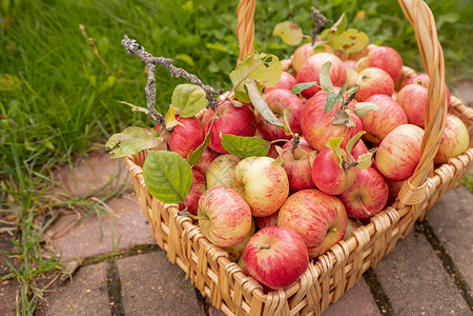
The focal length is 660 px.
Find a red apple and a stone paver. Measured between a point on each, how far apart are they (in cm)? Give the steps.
Red apple: at (314, 219), depth ≈ 66.9 cm
Stone paver: at (91, 233), depth ≈ 86.5 cm
Gap across the image ≈ 27.3 cm
Depth gap = 86.5 - 66.9 = 19.6 cm
Distance = sqrt(gap across the image^2 + depth gap^2) = sqrt(27.3^2 + 19.6^2) = 33.6 cm
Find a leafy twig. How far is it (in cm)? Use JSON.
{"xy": [171, 70], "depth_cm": 69.9}
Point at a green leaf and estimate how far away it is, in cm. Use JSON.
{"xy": [132, 141], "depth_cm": 69.4}
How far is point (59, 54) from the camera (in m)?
1.072
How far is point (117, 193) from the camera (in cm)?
91.8
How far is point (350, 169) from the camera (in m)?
0.670
